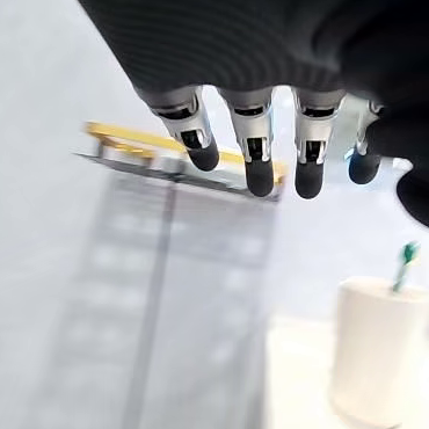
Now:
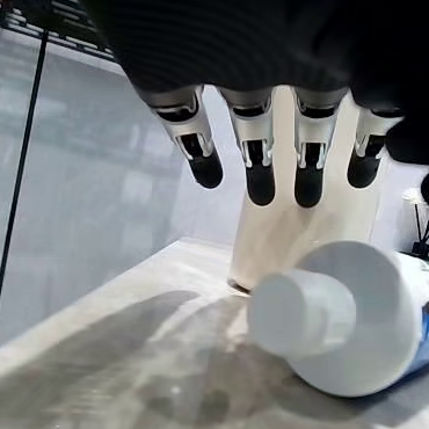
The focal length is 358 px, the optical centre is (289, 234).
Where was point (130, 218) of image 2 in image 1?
[233, 304]
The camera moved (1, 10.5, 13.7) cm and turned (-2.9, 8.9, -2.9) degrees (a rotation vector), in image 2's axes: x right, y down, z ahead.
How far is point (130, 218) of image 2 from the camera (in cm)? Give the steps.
Match in image 1: (233, 304)
Lens distortion: small
Without the rotation = (233, 304) rotated by (2.9, -8.9, 2.9) degrees = (172, 283)
Shift in y = 283 - 218 = 65 px
Pixels from centre = 283 - 234 = 49 px
Depth = (focal length * move down - pixels from centre * move ahead) / shift = (358 * 10.5 - 49 * 13.7) / 65 = (3759 - 671.3) / 65 = 3087.7 / 65 = 47.5 cm
